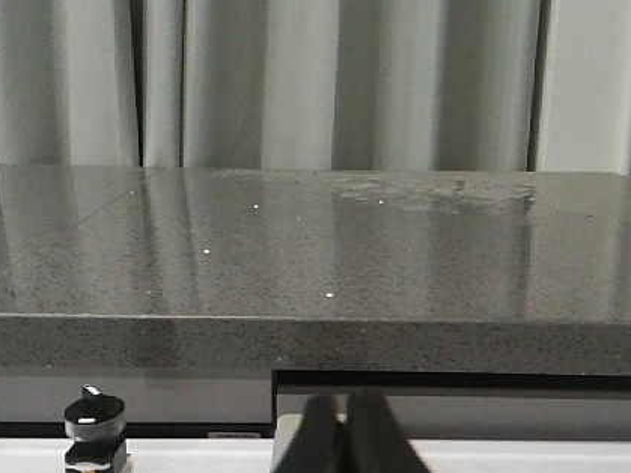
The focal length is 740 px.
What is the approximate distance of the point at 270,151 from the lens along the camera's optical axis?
45.13 inches

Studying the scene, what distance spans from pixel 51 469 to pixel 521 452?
328 mm

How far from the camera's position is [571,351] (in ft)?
1.701

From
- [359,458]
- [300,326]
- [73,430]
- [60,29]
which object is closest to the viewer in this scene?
[359,458]

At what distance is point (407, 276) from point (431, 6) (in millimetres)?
573

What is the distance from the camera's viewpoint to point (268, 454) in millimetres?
531

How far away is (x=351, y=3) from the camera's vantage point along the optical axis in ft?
3.482

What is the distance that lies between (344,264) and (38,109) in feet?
2.177

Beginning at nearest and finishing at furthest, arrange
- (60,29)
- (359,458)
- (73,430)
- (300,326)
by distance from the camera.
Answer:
(359,458) < (73,430) < (300,326) < (60,29)

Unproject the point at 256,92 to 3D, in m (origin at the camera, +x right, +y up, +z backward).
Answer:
(-0.088, 0.217, -1.124)

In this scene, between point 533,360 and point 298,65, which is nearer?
point 533,360

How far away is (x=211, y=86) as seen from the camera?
1.082 m

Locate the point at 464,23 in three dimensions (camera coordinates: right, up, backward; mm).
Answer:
(216, 309, -1076)

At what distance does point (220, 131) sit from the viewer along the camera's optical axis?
111.2cm

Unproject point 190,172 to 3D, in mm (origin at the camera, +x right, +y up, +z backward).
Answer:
(-179, 92, -1071)

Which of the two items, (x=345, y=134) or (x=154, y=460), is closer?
(x=154, y=460)

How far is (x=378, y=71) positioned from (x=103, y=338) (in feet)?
2.370

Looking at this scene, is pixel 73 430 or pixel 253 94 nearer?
pixel 73 430

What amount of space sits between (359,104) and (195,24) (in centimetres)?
26.5

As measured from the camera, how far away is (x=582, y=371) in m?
0.523

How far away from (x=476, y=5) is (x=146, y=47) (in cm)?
47.7

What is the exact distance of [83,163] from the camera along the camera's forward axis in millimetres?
1118

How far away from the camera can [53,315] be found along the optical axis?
51.8 cm
